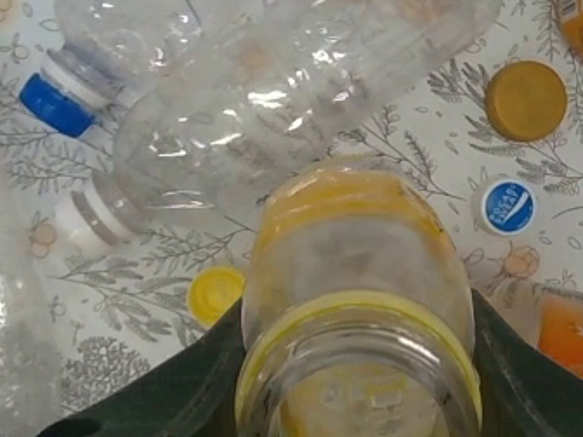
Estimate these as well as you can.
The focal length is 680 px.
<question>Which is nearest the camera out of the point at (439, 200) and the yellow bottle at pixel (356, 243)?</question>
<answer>the yellow bottle at pixel (356, 243)</answer>
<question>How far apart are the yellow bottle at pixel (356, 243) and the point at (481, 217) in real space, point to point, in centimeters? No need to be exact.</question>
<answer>23 cm</answer>
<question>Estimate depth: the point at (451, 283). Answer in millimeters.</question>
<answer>121 mm</answer>
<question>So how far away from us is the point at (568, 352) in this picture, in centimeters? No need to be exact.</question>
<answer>21 cm</answer>
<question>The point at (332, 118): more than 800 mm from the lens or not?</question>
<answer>no</answer>
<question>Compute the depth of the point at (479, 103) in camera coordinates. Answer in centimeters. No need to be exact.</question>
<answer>34 cm</answer>
